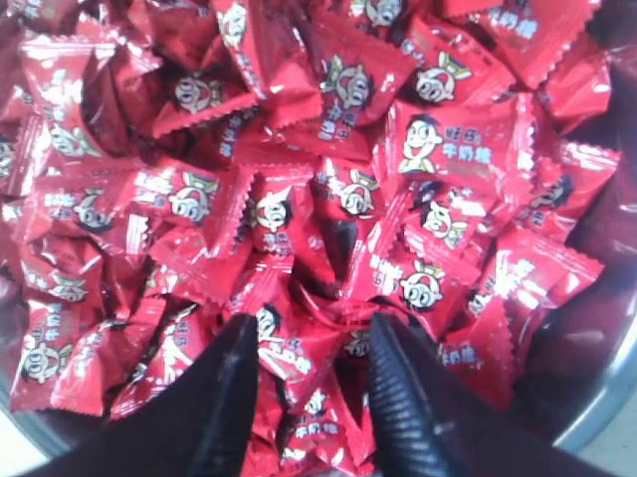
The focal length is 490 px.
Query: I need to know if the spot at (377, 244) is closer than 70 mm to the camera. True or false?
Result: false
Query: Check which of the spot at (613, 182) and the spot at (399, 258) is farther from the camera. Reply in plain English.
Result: Of the spot at (613, 182) and the spot at (399, 258), the more remote from the camera is the spot at (399, 258).
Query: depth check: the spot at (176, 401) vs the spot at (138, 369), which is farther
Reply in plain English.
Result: Checking the spot at (176, 401) against the spot at (138, 369), the farther from the camera turns out to be the spot at (138, 369).
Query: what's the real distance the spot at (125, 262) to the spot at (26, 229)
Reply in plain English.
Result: The segment joining the spot at (125, 262) and the spot at (26, 229) has a length of 33 mm.
